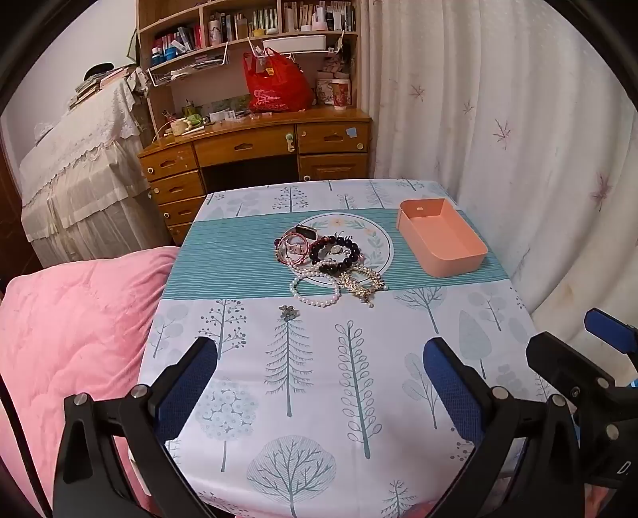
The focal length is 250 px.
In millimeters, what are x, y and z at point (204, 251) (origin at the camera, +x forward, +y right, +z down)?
(465, -232, -39)

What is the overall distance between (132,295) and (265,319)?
19.09 inches

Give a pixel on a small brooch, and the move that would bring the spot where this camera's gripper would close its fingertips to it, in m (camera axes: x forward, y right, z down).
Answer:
(286, 313), offset (0.227, -0.046, 0.029)

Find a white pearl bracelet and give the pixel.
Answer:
(315, 293)

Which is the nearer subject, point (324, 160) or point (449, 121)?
point (449, 121)

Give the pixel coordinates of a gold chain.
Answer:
(361, 285)

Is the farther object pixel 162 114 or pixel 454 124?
pixel 162 114

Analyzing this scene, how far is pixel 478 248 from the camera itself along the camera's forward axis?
0.396 m

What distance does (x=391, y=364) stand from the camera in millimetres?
297

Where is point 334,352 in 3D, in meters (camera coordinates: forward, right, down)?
(0.314, 0.022, 0.110)

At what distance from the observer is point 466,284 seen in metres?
0.378

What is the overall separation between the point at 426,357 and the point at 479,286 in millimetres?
359

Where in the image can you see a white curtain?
(518,120)

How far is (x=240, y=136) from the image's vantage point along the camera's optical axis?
0.967 meters

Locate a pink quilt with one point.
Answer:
[72, 339]

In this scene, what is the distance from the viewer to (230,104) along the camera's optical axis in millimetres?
1248

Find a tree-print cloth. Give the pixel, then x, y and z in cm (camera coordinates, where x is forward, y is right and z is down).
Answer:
[319, 379], at (29.0, 0.2, 13.8)

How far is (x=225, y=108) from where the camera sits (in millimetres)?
1258

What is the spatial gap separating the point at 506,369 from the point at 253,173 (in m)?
1.327

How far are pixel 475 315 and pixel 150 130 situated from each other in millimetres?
1693

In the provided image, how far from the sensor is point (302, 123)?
3.128 feet

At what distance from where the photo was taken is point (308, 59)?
1.055 meters

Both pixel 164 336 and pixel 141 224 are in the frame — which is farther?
pixel 141 224
